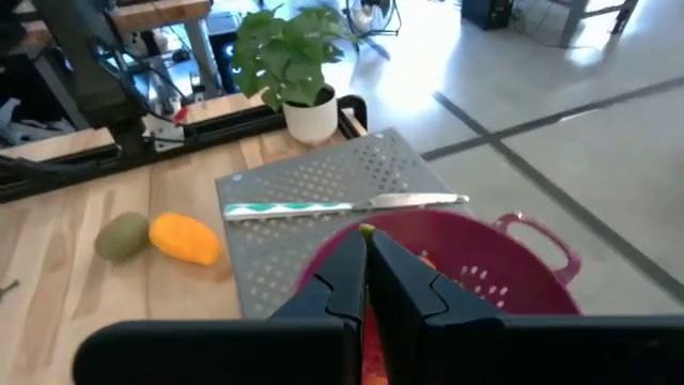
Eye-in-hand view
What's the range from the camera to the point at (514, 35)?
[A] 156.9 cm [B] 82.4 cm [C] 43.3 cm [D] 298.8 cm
[D] 298.8 cm

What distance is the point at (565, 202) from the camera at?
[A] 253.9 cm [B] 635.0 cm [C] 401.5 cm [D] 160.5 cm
[D] 160.5 cm

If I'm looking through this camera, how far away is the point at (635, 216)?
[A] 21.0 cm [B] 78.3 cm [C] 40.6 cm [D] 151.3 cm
[D] 151.3 cm

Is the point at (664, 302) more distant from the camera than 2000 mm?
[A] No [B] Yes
[A] No

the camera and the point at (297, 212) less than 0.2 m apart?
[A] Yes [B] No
[B] No

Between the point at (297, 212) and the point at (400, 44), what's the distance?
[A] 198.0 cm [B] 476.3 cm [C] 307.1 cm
[C] 307.1 cm

